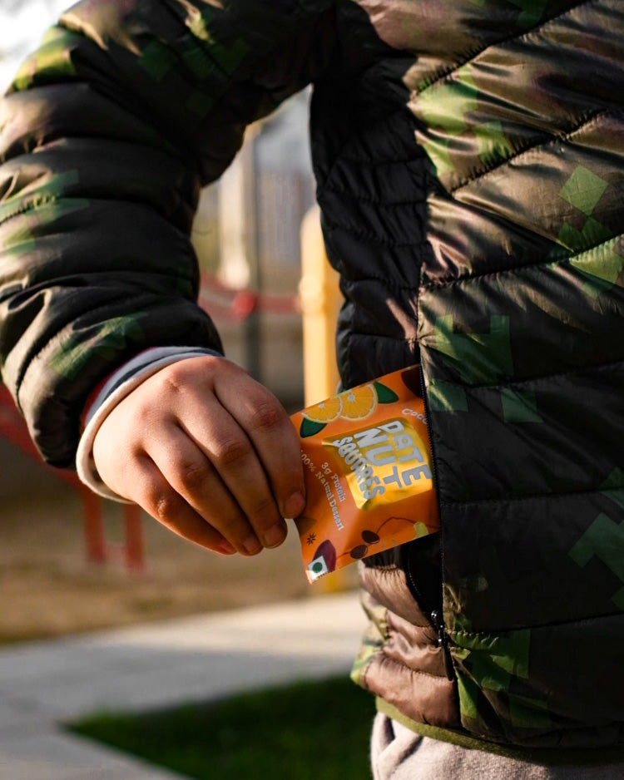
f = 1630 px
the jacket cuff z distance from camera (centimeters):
67.8
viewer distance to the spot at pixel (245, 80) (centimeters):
74.6
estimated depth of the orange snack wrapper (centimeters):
65.5
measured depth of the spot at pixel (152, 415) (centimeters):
65.3
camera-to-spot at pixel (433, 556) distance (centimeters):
67.7
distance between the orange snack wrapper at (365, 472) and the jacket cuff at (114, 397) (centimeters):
11.1
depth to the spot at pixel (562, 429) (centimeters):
66.2
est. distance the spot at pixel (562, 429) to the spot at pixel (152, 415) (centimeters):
16.6
